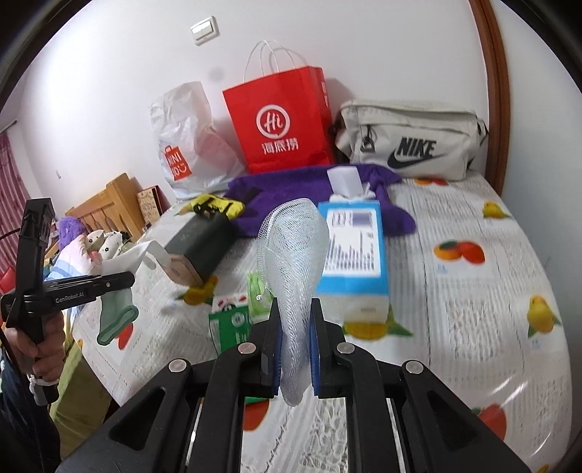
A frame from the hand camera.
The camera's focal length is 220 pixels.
Question: dist the surface at (162,283) to the surface at (378,96)?
Answer: 66.5 centimeters

Question: dist the surface at (141,138) to the surface at (464,337)?
Answer: 113.8 centimeters

Question: dist the surface at (392,117) to the surface at (263,179)?
Answer: 33.9 centimeters

Question: From the camera, how far is the surface at (392,117)?
Answer: 39.0 centimeters

Question: Range to the surface at (464,337)?
Answer: 17.4 centimeters

Question: What is the distance between the camera and the surface at (378,96)?
Answer: 46.6 centimeters

